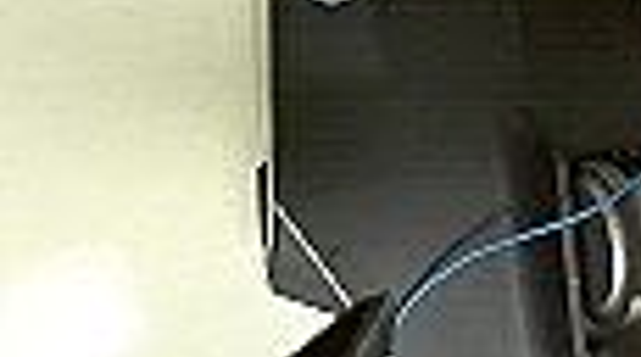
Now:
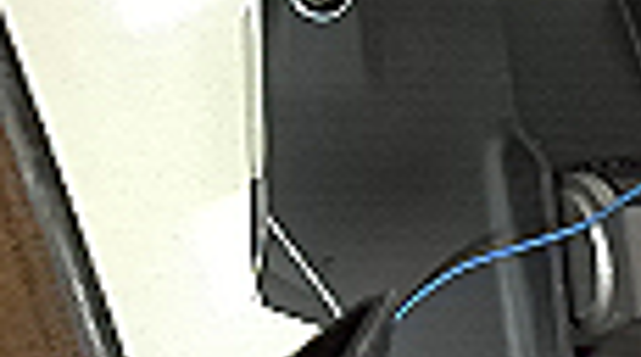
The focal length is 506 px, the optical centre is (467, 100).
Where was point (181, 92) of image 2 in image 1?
[173, 245]
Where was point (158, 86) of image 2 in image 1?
[148, 251]
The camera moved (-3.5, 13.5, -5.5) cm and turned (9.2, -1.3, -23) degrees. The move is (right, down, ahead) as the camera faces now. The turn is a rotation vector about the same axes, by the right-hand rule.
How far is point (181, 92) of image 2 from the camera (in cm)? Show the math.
In image 1: (173, 245)
Lens distortion: small
With the camera's turn undone = (173, 245) rotated by (-9.2, 1.3, 23) degrees = (126, 201)
Disparity in y = 201 - 92 = 109 px
Pixels from centre = 201 - 100 = 101 px
Depth = (focal length * move down - pixels from centre * move ahead) / disparity = (506 * 13.5 - 101 * (-5.5)) / 109 = (6831 - (-555.5)) / 109 = 7386.5 / 109 = 67.8 cm
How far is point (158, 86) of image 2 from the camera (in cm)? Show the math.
In image 1: (148, 251)
Lens distortion: small
With the camera's turn undone = (148, 251) rotated by (-9.2, 1.3, 23) degrees = (101, 197)
Disparity in y = 197 - 86 = 111 px
Pixels from centre = 197 - 100 = 97 px
Depth = (focal length * move down - pixels from centre * move ahead) / disparity = (506 * 13.5 - 97 * (-5.5)) / 111 = (6831 - (-533.5)) / 111 = 7364.5 / 111 = 66.3 cm
